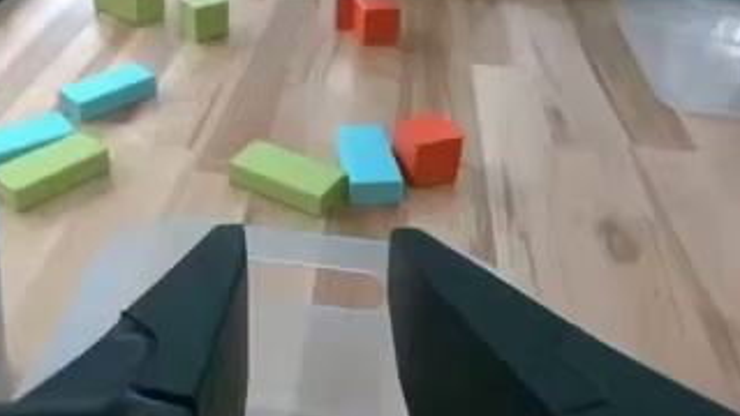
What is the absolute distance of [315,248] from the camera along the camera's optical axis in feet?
0.876

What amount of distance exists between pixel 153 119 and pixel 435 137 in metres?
0.187

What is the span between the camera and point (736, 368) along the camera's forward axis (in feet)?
1.144

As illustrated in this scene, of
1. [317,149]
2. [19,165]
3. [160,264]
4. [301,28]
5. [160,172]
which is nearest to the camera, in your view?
[160,264]

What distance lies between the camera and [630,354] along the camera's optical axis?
0.350m

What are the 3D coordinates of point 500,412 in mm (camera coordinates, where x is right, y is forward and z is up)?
(11, 72, -18)

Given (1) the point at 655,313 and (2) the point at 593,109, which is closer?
(1) the point at 655,313

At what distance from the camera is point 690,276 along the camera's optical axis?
39.6 centimetres

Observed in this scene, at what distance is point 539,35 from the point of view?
24.68 inches

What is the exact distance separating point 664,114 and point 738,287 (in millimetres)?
175

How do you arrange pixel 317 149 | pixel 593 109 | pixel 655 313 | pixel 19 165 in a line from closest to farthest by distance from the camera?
pixel 655 313 < pixel 19 165 < pixel 317 149 < pixel 593 109

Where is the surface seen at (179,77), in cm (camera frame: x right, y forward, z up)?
(-13.9, 52.7, 9.5)

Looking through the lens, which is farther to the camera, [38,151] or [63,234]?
[38,151]

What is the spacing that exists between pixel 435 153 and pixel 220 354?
359 mm

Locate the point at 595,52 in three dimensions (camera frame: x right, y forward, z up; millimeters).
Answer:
(175, 607, 124)

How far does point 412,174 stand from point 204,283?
35.0cm

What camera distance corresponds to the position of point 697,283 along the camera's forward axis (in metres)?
0.391

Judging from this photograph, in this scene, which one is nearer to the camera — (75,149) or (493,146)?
(75,149)

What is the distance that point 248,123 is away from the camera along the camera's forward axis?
1.583 feet

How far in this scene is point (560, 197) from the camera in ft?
1.453

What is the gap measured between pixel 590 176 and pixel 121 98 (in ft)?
0.984

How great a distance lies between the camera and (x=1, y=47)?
1.799 ft

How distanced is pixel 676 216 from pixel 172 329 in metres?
0.406
